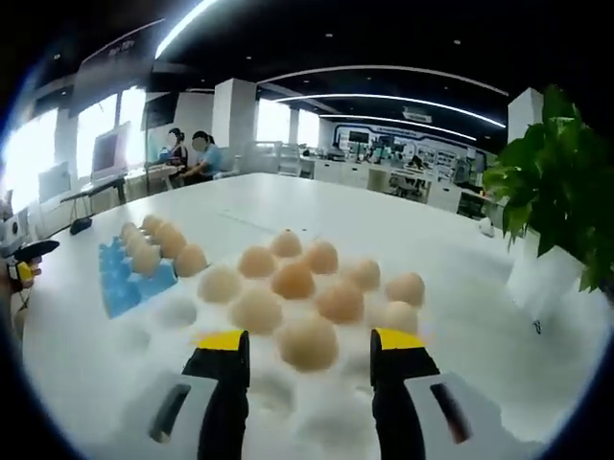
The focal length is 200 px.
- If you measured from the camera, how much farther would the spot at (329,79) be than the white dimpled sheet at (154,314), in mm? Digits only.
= 3318
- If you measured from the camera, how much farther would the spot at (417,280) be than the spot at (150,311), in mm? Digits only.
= 44
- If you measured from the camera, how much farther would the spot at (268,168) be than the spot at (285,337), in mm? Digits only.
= 1918
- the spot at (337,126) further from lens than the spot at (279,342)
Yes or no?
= Yes
